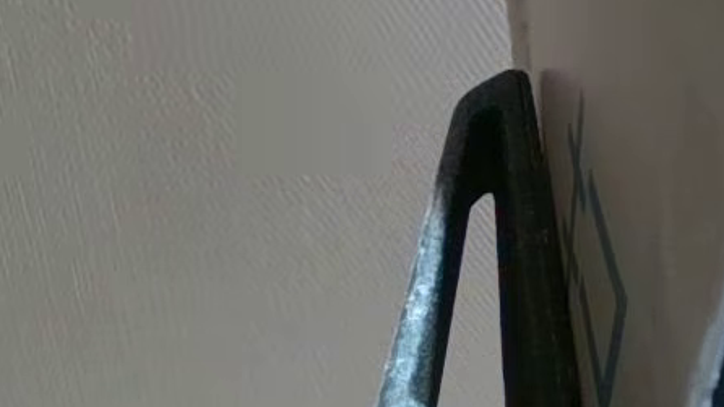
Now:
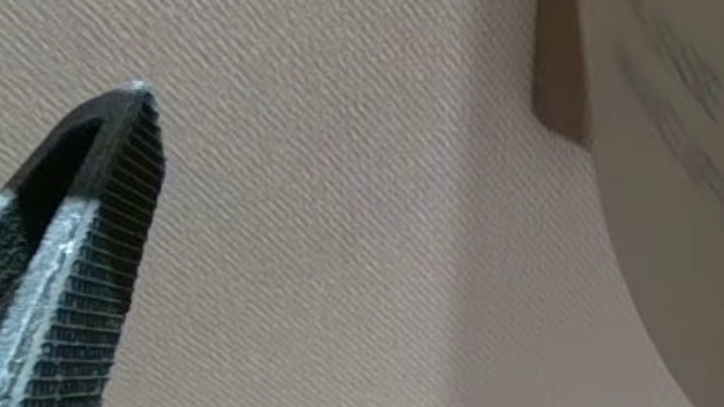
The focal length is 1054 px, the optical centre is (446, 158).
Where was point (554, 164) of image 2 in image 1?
out of view
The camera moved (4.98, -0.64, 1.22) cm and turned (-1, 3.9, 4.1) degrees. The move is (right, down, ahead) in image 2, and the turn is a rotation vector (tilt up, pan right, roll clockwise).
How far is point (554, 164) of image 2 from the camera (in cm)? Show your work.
Same point in image 1: out of view, so can't triangulate
Depth: about 21.6 cm
